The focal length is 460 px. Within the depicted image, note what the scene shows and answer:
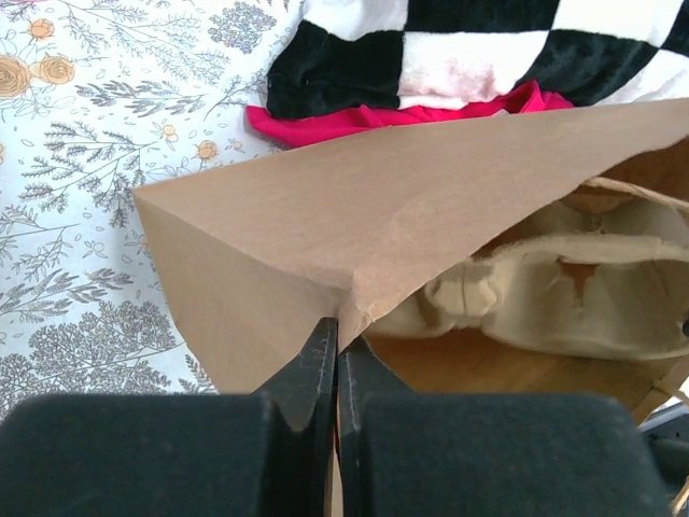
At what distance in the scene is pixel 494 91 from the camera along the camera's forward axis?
0.511 meters

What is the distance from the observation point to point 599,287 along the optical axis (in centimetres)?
21.9

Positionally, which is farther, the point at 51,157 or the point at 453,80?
the point at 453,80

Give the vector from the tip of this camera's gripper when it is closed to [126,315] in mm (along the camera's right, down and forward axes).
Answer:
(-184, 28, 245)

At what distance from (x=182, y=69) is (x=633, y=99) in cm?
52.5

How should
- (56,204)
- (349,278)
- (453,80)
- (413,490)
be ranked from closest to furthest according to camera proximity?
1. (413,490)
2. (349,278)
3. (56,204)
4. (453,80)

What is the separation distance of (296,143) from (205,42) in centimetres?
13.5

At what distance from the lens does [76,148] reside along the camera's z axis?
1.324ft

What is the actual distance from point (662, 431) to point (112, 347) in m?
0.648

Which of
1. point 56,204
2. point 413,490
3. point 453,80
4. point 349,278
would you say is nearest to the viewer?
point 413,490

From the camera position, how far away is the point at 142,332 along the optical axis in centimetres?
39.5

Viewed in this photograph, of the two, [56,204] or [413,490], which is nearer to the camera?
[413,490]

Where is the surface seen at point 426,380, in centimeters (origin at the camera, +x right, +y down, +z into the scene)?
(4.3, 6.3, 23.8)

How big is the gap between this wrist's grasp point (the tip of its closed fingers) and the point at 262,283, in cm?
3.8

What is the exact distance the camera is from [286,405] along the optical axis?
0.256 ft

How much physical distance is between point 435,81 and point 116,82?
0.306 meters

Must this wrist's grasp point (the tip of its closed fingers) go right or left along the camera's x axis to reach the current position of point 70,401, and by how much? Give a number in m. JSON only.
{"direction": "left", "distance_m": 0.018}

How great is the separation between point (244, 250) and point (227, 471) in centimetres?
15.1

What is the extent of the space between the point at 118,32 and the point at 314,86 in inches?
7.47

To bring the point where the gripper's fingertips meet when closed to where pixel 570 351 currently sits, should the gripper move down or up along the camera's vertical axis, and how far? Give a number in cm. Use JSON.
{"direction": "down", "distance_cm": 2.6}

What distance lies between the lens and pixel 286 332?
0.547ft

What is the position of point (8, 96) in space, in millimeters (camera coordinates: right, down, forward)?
(-285, -137, 391)

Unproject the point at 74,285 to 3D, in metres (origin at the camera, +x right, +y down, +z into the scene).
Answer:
(-0.224, 0.023, 0.383)

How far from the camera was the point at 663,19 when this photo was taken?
47.7 cm

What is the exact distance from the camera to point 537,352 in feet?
0.781

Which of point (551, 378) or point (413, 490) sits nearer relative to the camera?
point (413, 490)

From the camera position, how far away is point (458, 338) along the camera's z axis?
0.255 metres
